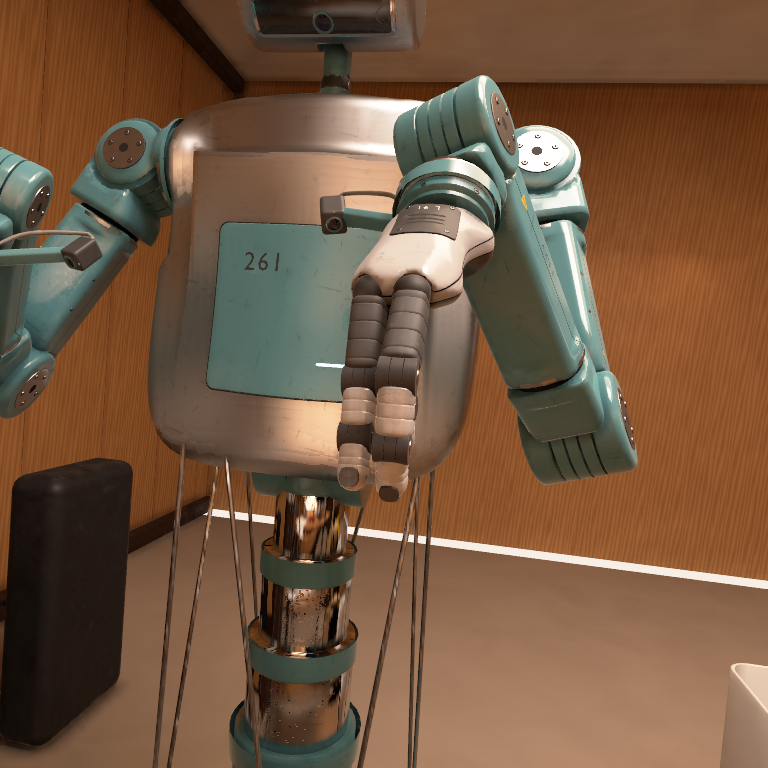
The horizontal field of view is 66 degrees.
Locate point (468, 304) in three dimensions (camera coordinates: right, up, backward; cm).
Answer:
(9.3, 8.7, -64.7)

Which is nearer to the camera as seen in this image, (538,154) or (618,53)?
(538,154)

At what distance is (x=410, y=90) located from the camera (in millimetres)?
3571

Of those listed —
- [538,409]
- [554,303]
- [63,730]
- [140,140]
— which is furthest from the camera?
[63,730]

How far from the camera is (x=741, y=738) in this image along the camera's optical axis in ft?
3.950

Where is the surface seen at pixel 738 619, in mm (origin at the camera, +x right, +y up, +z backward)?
(1642, -1090, -2733)

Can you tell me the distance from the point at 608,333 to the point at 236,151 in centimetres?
311.7

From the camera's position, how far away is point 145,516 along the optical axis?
316.4 centimetres

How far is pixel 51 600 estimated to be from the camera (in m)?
1.485

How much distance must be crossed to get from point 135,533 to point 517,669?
76.77 inches

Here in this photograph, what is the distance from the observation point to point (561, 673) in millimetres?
2108

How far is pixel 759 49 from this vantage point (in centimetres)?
293.1

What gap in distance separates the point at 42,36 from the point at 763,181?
3539 millimetres

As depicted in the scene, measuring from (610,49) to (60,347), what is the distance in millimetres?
3255

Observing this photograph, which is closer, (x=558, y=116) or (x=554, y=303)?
(x=554, y=303)

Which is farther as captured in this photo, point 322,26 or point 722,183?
point 722,183

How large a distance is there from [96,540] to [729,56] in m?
3.591

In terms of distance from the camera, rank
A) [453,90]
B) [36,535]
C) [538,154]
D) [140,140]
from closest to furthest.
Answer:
[453,90] < [538,154] < [140,140] < [36,535]

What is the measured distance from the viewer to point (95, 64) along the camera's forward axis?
8.115ft

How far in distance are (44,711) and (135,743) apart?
245mm

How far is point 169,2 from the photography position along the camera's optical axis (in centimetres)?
282.5

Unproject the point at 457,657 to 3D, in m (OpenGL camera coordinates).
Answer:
(0.269, -1.002, -2.161)

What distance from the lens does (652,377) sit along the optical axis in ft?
11.127
